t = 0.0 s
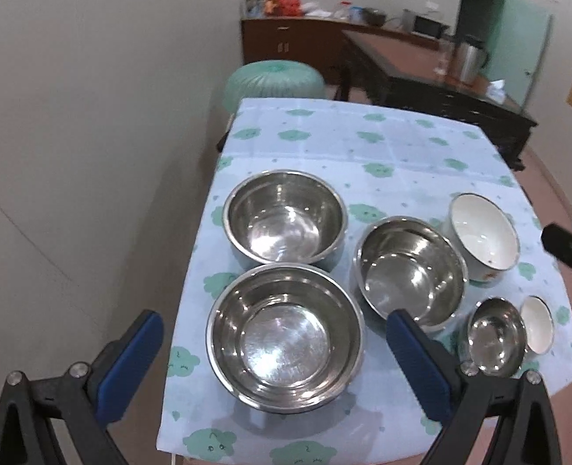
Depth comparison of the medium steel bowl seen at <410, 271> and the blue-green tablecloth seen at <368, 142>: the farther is the blue-green tablecloth.
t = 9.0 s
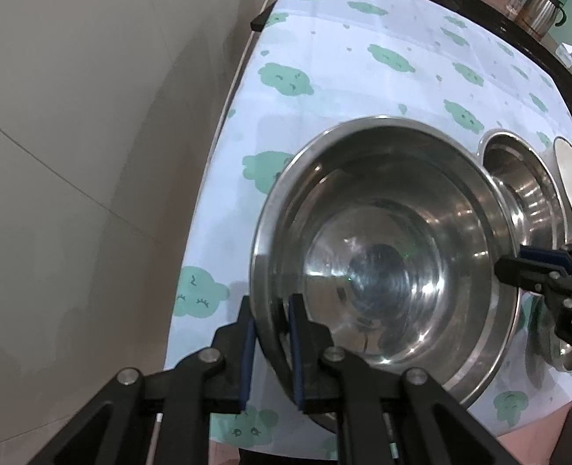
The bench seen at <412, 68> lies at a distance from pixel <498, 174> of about 18.0 centimetres.
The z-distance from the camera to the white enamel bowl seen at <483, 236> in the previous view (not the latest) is 42.6 centimetres.
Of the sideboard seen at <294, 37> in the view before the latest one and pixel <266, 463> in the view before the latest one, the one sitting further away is the sideboard seen at <294, 37> in the view before the latest one.
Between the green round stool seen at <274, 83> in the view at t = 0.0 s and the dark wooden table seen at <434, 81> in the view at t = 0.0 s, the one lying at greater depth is the green round stool.
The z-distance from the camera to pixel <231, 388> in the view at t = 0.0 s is 23.3 centimetres.
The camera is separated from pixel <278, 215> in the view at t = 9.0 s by 11.5 centimetres.
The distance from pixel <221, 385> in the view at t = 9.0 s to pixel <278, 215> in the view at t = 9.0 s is 7.2 centimetres.
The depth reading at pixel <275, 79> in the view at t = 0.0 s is 116.8 centimetres.
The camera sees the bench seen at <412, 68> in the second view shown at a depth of 28.8 centimetres.
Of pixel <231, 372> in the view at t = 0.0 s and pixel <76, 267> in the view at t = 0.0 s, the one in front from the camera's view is pixel <231, 372> in the view at t = 0.0 s.
